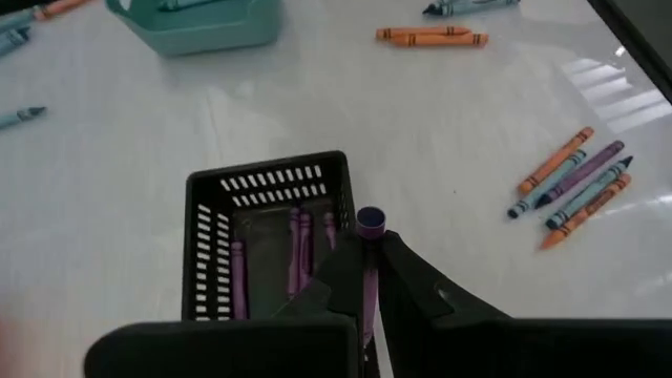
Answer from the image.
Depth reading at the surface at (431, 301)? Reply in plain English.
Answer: The surface at (431, 301) sits about 6.4 cm away.
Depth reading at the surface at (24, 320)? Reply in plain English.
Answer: The surface at (24, 320) sits about 26.4 cm away.
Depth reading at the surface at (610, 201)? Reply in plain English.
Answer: The surface at (610, 201) sits about 26.5 cm away.
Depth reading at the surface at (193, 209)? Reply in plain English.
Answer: The surface at (193, 209) sits about 23.1 cm away.
